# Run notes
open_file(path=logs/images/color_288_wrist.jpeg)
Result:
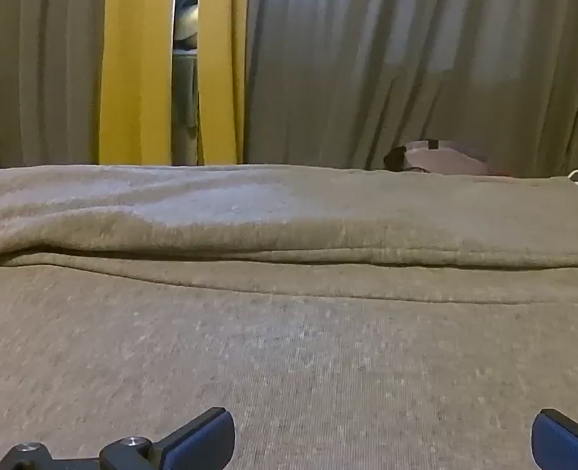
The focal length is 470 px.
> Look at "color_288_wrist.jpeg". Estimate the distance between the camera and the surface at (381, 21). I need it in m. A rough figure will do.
1.06
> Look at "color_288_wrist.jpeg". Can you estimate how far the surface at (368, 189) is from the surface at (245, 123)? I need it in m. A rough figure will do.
0.74
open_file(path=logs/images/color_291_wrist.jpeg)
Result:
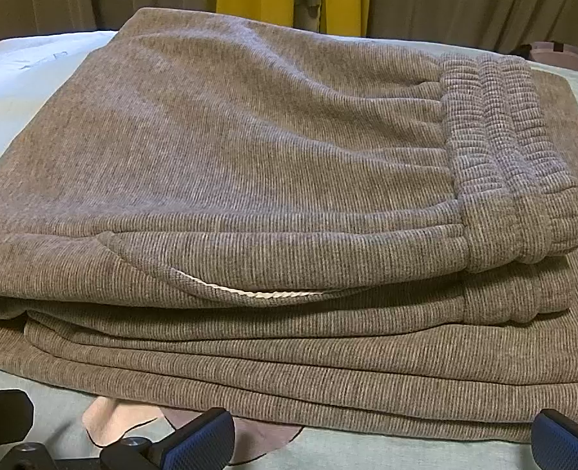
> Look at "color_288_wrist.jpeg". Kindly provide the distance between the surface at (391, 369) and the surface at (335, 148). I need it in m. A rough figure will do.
0.96
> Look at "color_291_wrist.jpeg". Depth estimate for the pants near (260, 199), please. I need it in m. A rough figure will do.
0.18
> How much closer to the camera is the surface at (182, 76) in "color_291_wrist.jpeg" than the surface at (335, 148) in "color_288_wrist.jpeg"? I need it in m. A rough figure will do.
0.94
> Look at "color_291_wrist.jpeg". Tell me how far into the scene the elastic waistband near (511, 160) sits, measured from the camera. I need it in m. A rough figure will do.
0.18
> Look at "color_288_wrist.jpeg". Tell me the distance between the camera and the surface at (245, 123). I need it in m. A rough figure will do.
1.16
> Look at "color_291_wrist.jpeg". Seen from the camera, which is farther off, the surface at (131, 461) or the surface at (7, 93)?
surface at (7, 93)
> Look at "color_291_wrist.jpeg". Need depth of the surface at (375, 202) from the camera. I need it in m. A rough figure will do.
0.18
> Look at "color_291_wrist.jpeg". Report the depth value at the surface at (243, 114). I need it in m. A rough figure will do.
0.22
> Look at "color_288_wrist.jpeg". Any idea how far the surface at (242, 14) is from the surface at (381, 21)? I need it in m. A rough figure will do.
0.33
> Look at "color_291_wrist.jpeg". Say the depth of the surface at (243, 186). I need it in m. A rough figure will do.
0.19
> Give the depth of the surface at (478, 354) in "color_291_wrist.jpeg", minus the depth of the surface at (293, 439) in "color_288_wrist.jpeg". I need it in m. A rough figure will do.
-0.05
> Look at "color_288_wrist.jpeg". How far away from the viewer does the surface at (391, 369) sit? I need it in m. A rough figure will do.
0.26
